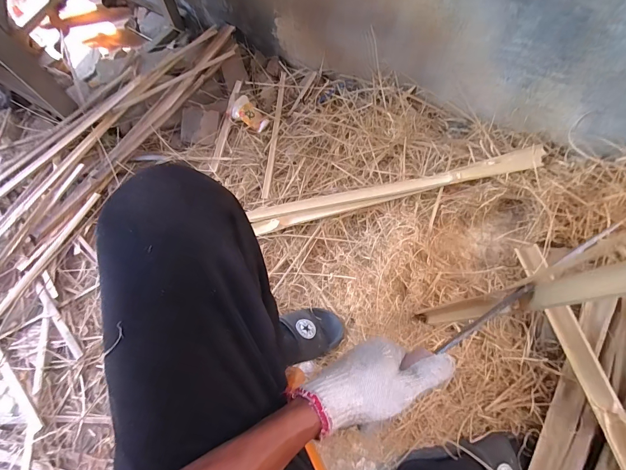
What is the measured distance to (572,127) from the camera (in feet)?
2.187

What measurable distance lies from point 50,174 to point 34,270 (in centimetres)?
24.8

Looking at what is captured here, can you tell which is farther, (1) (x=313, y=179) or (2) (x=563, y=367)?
(1) (x=313, y=179)

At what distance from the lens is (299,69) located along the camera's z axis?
2.972 feet

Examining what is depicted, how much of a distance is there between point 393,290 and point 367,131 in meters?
0.406

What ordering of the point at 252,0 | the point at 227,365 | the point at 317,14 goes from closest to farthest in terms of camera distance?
the point at 227,365 → the point at 317,14 → the point at 252,0

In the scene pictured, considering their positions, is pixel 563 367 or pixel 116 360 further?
pixel 563 367

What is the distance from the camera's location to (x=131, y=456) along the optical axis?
25.7 centimetres

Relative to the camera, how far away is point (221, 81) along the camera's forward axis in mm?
928

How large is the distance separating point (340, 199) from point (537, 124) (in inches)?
18.41

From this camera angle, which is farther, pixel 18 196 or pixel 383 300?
pixel 18 196

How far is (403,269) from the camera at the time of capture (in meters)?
0.669

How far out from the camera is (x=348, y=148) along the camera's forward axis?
81.3 cm

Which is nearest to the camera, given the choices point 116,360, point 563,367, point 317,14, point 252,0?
point 116,360

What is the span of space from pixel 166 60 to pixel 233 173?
0.383 m

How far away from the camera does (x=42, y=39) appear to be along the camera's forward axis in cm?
100.3

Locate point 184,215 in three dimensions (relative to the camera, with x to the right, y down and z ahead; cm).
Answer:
(-8.3, -1.3, 20.3)

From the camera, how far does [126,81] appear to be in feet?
2.783

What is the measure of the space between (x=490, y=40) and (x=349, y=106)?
338 millimetres

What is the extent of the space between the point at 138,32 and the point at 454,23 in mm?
946

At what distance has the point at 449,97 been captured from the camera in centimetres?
75.9

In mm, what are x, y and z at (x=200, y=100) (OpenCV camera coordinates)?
(-309, -370, 868)

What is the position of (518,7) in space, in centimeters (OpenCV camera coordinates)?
(34.8, -38.6, 53.5)
